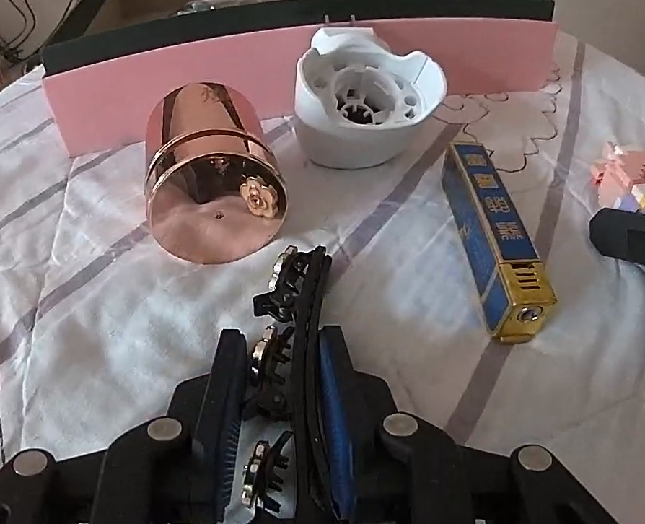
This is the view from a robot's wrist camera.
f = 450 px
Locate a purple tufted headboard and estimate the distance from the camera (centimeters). I don't see the purple tufted headboard anywhere in the frame.
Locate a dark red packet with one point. I can't see the dark red packet here.
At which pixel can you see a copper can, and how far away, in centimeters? (x=215, y=180), 12.6 cm
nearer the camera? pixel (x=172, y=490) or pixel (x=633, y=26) pixel (x=172, y=490)
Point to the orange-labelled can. This image doesn't seem to have an orange-labelled can in it.
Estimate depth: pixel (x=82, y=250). about 14.6 cm
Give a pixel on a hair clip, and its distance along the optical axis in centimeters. (x=298, y=368), 10.7 cm
